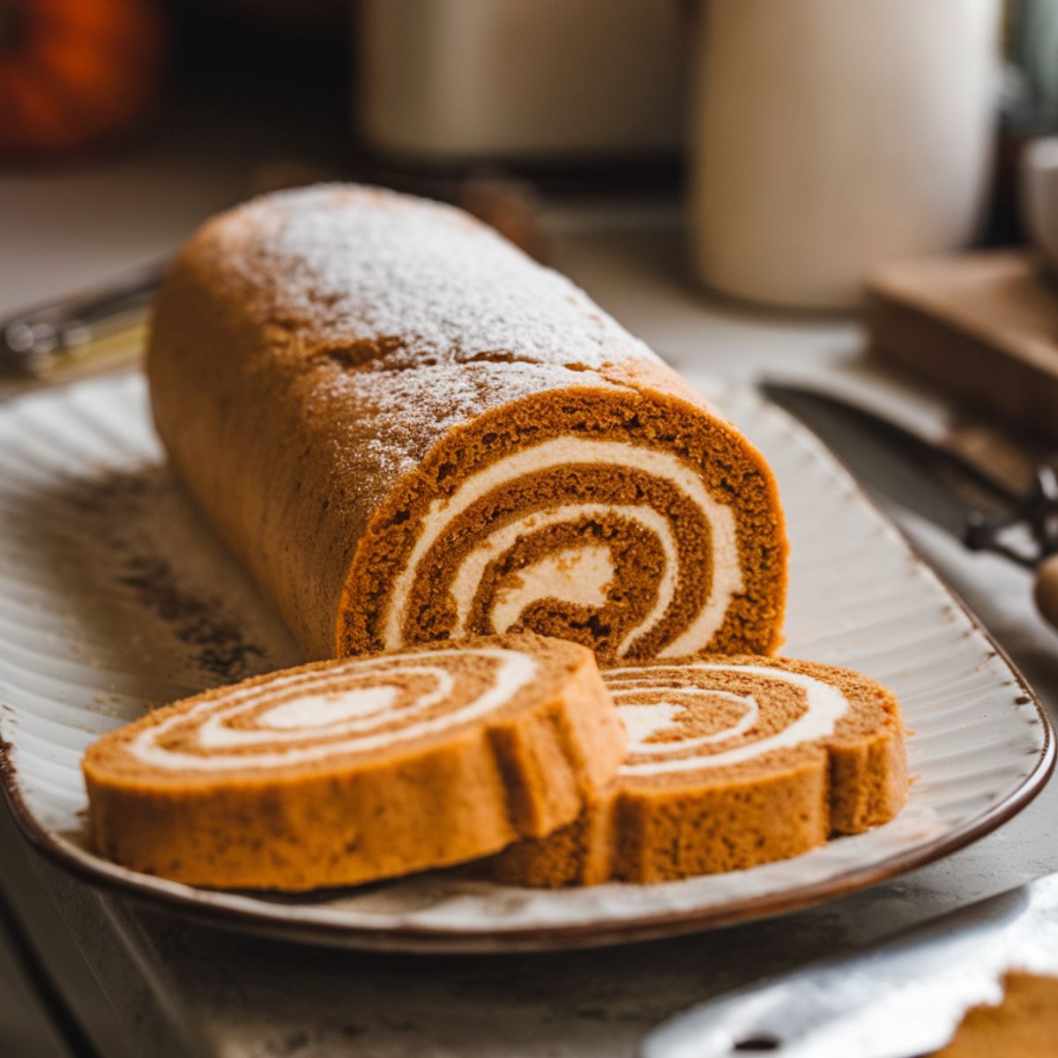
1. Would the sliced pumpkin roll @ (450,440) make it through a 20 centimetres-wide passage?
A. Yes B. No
A.
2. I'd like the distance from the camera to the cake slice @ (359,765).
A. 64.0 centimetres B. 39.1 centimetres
B.
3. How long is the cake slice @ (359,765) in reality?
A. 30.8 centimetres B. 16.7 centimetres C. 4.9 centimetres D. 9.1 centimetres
D.
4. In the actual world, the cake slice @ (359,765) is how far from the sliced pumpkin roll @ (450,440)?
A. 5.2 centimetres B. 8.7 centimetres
B.
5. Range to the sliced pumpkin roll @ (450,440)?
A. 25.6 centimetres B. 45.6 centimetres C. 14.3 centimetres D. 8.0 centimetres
B.
